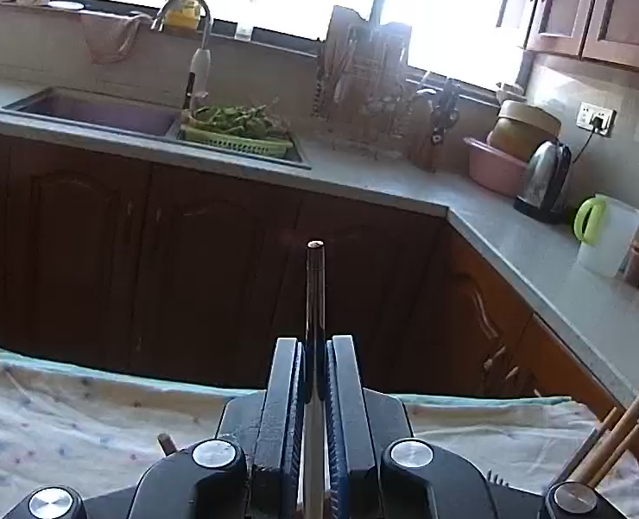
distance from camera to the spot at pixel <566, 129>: 166.2 cm
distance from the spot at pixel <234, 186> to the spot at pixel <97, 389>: 77.8 cm
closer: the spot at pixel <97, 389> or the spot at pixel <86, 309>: The spot at pixel <97, 389>
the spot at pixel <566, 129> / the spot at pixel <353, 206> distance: 92.8 cm
